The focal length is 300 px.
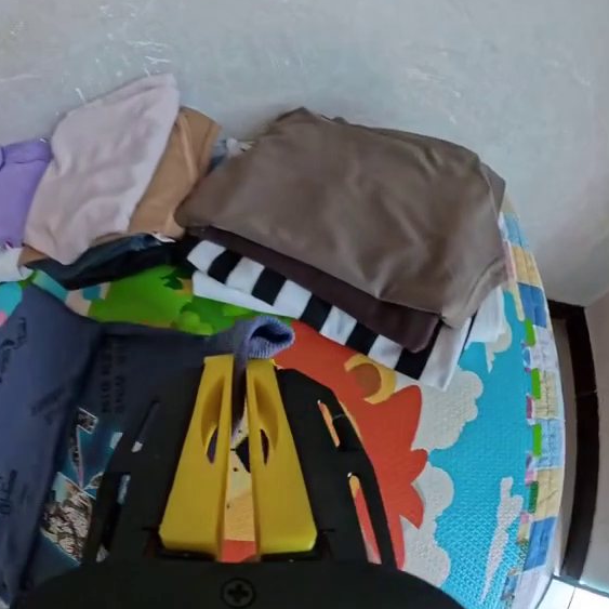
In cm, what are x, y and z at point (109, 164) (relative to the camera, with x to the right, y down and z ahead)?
(-28.0, -22.9, 38.5)

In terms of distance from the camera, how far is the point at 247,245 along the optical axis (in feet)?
1.202

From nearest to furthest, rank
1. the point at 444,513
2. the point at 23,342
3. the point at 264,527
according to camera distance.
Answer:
1. the point at 264,527
2. the point at 444,513
3. the point at 23,342

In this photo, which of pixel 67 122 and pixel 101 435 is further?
pixel 67 122

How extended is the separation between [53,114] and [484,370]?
3.092 ft

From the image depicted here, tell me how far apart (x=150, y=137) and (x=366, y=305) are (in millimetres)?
393

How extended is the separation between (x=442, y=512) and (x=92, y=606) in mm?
392

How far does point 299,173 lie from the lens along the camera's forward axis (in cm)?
39.8

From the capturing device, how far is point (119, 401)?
34.9 cm

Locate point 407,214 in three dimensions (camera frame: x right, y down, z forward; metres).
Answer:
(0.124, -0.108, 0.357)

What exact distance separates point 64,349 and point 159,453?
1.448 ft

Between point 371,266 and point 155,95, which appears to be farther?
point 155,95

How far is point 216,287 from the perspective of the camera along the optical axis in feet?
1.281

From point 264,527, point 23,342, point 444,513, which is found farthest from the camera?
point 23,342

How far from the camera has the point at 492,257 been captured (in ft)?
1.071

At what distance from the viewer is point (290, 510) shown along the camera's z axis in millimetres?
59

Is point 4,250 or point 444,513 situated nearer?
point 444,513

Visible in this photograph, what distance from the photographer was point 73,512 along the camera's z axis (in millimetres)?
275

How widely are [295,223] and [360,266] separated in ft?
0.294

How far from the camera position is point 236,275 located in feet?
1.229

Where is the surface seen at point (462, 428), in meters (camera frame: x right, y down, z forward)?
(0.206, 0.144, 0.344)

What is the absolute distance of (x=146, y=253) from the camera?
1.388 ft

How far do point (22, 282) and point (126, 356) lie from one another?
374mm
